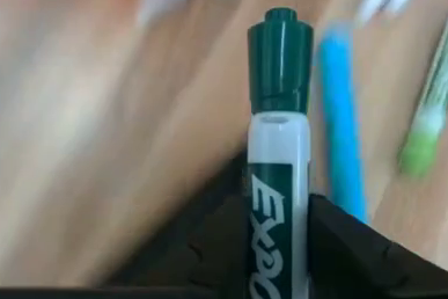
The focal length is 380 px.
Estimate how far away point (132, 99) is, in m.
0.19
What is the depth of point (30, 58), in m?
0.18
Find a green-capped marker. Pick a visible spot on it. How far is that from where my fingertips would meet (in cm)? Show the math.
Where the fingertips would meet: at (279, 214), depth ≈ 11.0 cm
Green-capped marker: at (277, 157), depth ≈ 9.3 cm
Forward = object depth - fingertip depth = 9.3 - 11.0 = -1.7 cm
Right of the fingertips ≈ -0.2 cm
Down from the fingertips ≈ -1.7 cm
Straight-line distance = √(forward² + right² + down²) = √((-1.7)² + (-0.2)² + (-1.7)²) = 2.4 cm
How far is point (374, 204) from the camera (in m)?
0.22
